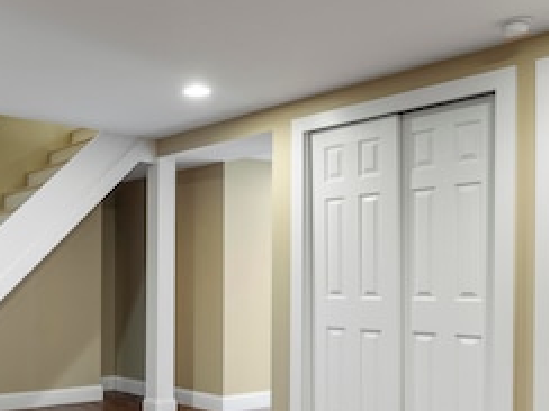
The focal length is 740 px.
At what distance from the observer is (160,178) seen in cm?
597

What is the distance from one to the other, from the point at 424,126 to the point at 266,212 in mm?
2481

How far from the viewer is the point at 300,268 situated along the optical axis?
485cm

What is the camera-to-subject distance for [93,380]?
6.58 metres

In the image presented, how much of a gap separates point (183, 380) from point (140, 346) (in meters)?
0.61

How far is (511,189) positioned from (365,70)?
105 cm

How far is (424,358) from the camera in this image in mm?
4311

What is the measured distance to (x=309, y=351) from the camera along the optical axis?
4.82 meters

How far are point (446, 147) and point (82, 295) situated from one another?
145 inches

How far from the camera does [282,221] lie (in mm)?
4987

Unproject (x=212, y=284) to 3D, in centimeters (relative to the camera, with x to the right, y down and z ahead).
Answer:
(-55, 70, 644)

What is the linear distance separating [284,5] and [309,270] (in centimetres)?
199

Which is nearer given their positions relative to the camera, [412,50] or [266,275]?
[412,50]

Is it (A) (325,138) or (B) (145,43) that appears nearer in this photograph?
(B) (145,43)

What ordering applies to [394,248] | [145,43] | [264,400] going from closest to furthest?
[145,43] → [394,248] → [264,400]

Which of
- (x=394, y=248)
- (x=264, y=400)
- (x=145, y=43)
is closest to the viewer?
(x=145, y=43)

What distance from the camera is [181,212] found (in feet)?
22.2

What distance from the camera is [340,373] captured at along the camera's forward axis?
4668 millimetres

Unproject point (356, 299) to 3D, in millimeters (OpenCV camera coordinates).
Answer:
(479, 588, 4626)

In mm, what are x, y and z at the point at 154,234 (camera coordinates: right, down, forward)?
(-993, 240, 5967)

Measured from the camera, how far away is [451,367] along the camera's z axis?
4.19 metres

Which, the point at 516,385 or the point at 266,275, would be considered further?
the point at 266,275

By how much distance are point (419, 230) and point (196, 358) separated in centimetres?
285
